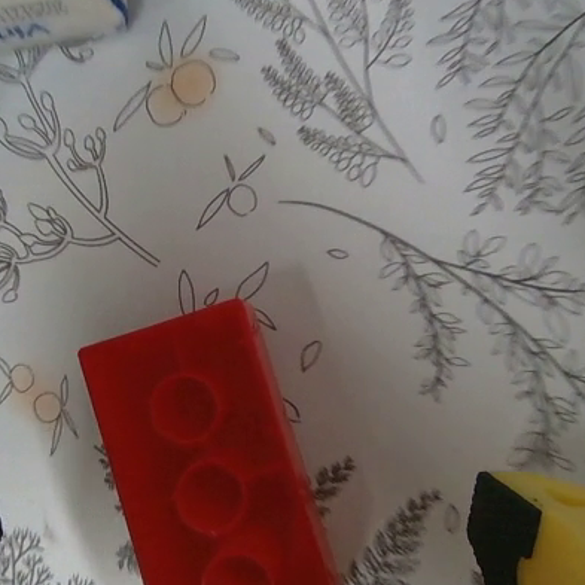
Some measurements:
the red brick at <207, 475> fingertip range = 1.0 cm
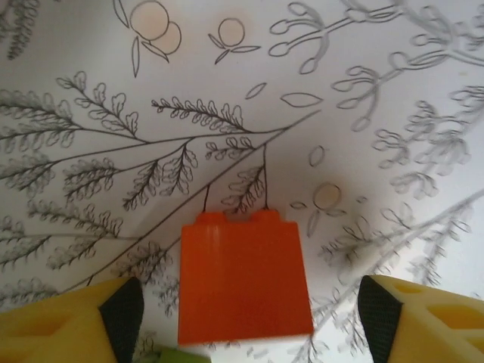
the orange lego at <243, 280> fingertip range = 2.4 cm
